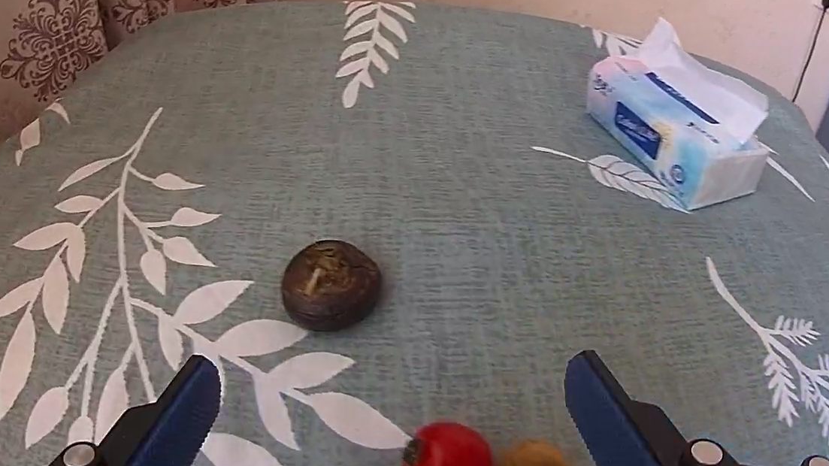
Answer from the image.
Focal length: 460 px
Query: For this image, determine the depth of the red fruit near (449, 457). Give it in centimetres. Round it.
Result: 13
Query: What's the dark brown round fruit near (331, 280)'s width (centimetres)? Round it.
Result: 4
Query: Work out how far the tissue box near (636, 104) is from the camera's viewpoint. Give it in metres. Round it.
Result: 0.27
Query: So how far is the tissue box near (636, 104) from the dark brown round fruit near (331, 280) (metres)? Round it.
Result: 0.23
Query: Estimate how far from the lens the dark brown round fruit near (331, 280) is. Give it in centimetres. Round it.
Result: 18
